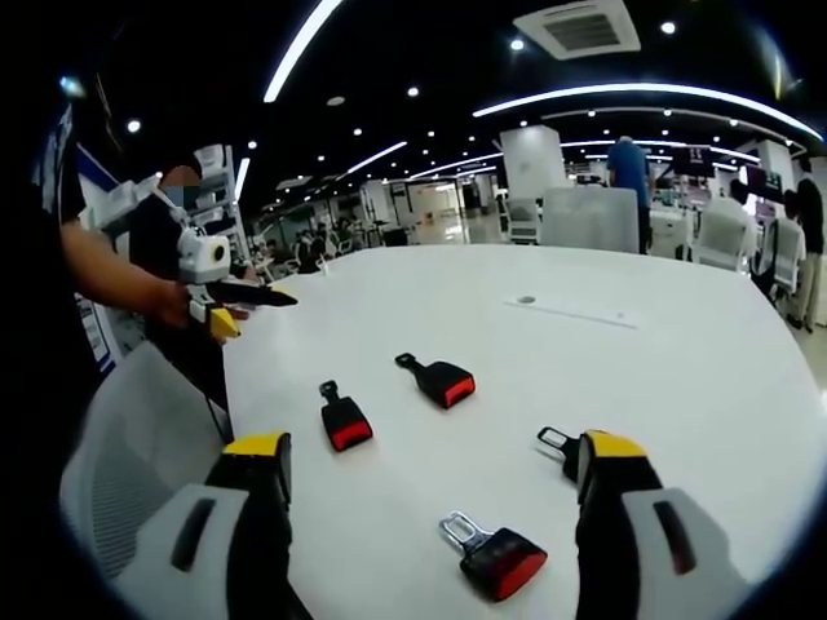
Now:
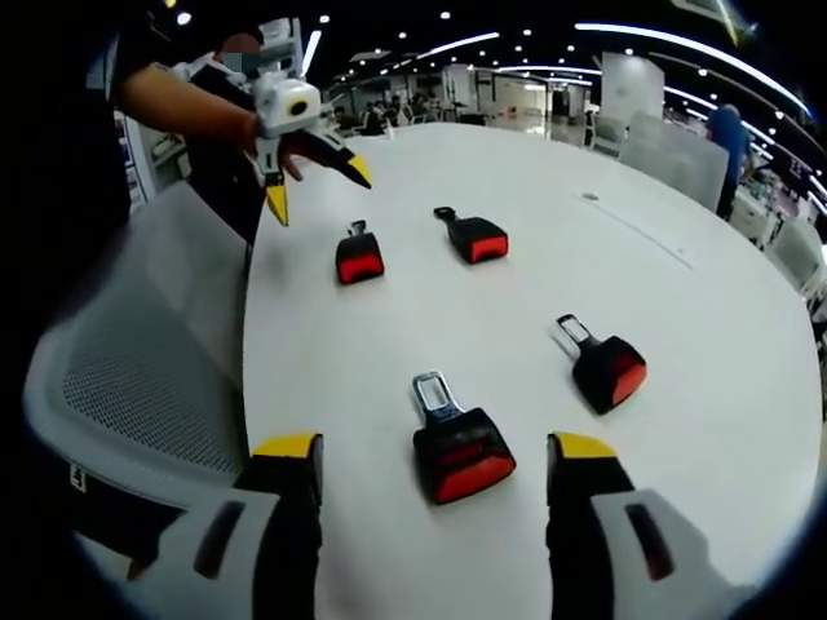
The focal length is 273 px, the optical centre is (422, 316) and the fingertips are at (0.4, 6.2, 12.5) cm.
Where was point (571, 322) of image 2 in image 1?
[549, 432]
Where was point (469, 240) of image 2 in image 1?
[440, 389]
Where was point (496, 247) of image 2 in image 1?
[465, 388]
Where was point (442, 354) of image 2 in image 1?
[450, 492]
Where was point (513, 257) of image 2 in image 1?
[480, 390]
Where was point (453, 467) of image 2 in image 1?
[501, 574]
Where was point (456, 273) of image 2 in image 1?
[435, 418]
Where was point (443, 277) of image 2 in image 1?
[425, 424]
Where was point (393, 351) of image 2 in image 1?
[407, 502]
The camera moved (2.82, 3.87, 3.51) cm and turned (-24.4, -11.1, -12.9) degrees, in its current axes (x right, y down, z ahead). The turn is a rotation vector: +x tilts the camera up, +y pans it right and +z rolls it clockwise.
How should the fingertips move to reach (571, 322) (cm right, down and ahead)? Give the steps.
Match in image 1: (549, 432)
Lens distortion: too large to triangulate
Estimated depth: about 20.3 cm
Right of the camera: about 12.4 cm
Down from the camera: about 0.5 cm
Offset = (right, down, depth) - fingertips = (12.4, 0.5, 20.3) - (0.4, 6.2, 12.5) = (12.0, -5.7, 7.8) cm
Between the fingers? no
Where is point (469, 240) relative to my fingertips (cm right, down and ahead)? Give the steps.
Match in image 1: (440, 389)
Lens distortion: too large to triangulate
Estimated depth: about 27.1 cm
Right of the camera: about 4.8 cm
Down from the camera: about -7.8 cm
Offset = (right, down, depth) - fingertips = (4.8, -7.8, 27.1) - (0.4, 6.2, 12.5) = (4.4, -14.0, 14.6) cm
Between the fingers? no
